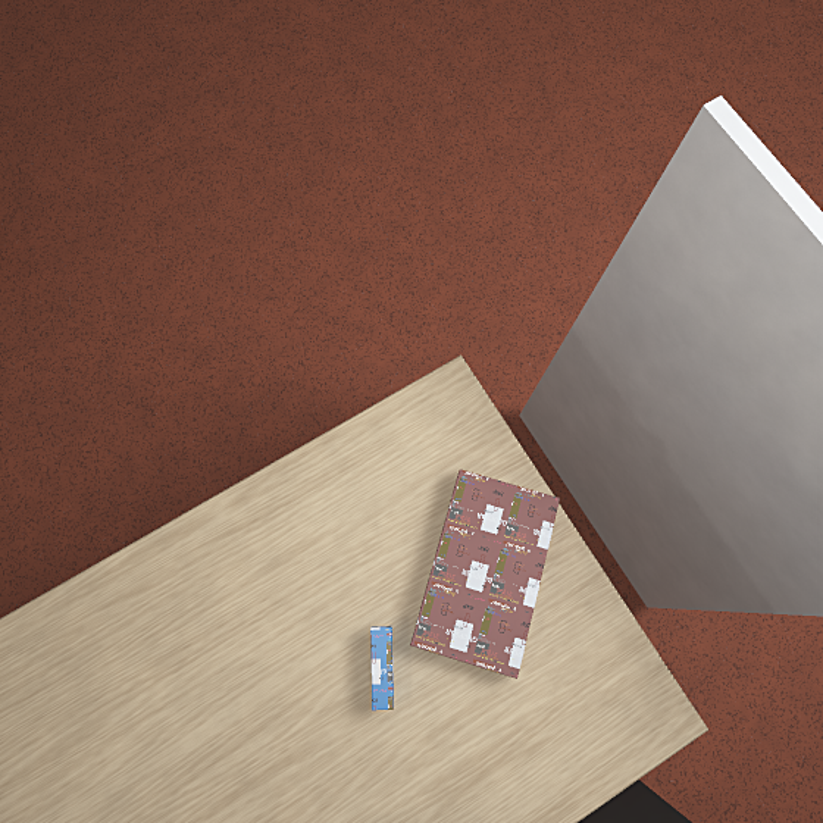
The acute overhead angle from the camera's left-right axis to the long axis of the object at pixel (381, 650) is 88°.
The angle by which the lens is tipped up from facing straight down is 16°.
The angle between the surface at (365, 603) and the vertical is 90°.
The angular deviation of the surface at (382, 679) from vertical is 90°.
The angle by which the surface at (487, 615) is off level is 0°.
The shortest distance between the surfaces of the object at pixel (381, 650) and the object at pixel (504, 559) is 0.020 m.
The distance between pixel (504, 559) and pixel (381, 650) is 0.167 m.
